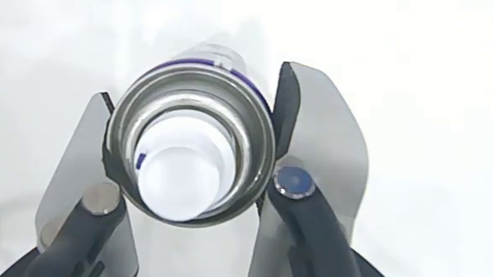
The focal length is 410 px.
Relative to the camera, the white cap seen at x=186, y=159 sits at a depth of 3.3 inches.
